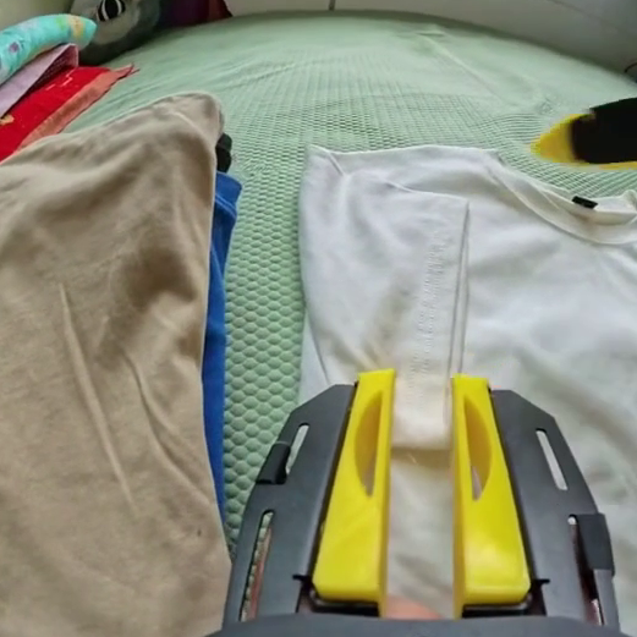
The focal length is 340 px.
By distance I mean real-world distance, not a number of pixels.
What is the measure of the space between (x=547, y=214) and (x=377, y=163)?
0.534 ft

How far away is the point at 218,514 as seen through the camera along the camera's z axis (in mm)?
123

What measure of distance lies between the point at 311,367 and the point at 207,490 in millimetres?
94

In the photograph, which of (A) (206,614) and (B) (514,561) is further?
(A) (206,614)

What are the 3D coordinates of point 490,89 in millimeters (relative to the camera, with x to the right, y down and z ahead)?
(251, -410, 482)

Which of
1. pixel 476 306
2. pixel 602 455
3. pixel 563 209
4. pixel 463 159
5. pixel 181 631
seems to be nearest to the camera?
pixel 181 631

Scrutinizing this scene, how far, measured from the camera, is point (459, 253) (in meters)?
0.240

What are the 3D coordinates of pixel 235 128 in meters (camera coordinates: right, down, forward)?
(-0.105, -0.214, 0.374)

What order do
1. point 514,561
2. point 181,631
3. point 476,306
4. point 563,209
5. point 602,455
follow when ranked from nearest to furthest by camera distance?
1. point 514,561
2. point 181,631
3. point 602,455
4. point 476,306
5. point 563,209

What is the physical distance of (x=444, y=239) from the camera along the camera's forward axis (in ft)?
0.819

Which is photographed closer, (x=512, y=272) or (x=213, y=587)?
(x=213, y=587)

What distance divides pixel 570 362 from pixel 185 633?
261mm

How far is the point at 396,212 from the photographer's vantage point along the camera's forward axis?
0.882 feet

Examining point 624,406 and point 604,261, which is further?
point 604,261

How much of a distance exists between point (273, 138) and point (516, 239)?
26.2cm

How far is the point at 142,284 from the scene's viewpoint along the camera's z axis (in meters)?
0.152

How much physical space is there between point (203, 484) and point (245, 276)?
0.478 ft

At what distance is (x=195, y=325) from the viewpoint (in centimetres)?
15.2

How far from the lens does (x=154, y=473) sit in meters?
0.124

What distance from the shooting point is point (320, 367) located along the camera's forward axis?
0.198 meters

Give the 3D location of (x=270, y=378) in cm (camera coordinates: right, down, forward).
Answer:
(-2.8, 3.3, 19.7)

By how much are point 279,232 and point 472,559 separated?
24.6 cm

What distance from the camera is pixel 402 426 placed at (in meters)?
0.174
